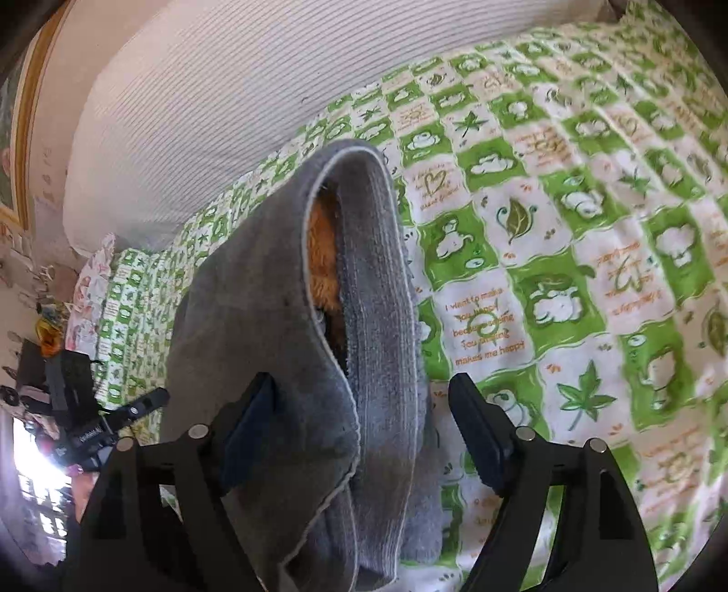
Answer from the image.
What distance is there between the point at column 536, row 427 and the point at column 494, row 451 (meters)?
~0.045 m.

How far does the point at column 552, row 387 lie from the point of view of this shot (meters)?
~0.095 m.

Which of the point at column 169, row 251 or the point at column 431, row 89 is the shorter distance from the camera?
The point at column 431, row 89.

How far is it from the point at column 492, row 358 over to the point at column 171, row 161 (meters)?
~0.576 m.

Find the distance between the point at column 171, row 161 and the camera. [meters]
~0.392 m.

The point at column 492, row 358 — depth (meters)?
~0.117 m.

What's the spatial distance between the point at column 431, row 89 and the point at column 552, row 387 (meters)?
~0.259 m.

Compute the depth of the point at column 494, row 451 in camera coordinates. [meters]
~0.067 m.

